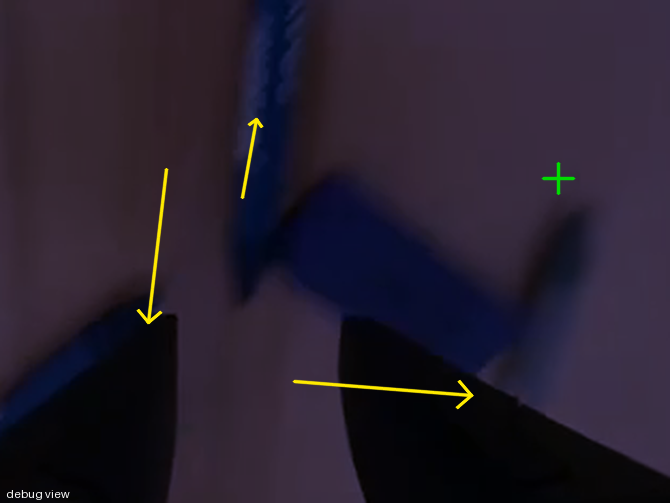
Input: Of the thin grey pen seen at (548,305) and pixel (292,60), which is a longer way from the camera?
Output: the thin grey pen seen at (548,305)
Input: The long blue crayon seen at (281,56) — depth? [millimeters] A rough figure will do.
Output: 109 millimetres
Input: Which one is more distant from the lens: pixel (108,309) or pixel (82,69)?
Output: pixel (108,309)
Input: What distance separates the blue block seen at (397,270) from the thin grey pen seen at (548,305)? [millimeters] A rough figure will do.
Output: 36 millimetres
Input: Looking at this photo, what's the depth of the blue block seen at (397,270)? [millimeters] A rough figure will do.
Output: 131 millimetres
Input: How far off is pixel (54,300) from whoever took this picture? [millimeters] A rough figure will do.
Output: 121 millimetres
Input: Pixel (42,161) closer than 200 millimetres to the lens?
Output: yep
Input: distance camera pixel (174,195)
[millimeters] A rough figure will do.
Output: 118 millimetres
